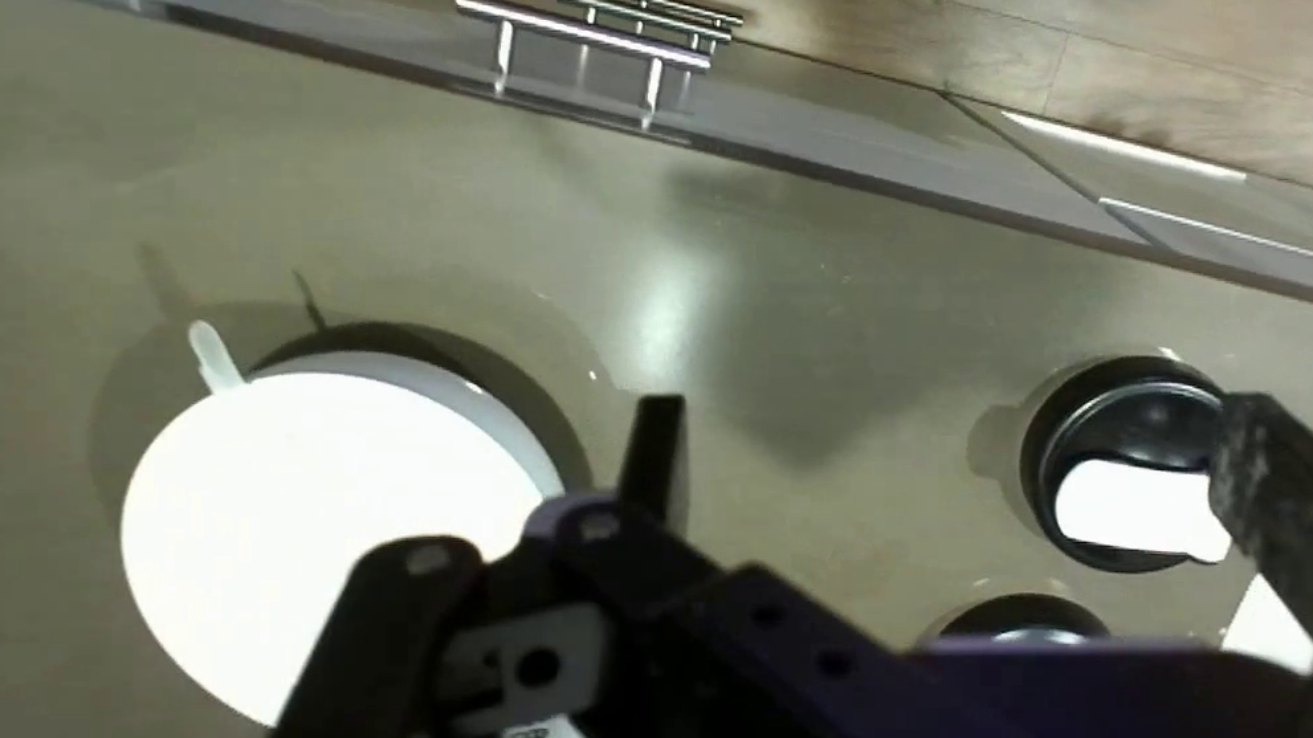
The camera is 382 millimeters above the work surface.
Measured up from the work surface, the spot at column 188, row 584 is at 69 millimeters.
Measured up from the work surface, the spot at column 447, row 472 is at 70 millimeters.
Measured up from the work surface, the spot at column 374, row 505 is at 69 millimeters.
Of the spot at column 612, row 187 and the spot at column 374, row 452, the spot at column 374, row 452 is higher.
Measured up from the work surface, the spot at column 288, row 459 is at 69 millimeters.
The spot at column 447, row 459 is 70 millimeters above the work surface.
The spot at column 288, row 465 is 69 millimeters above the work surface.
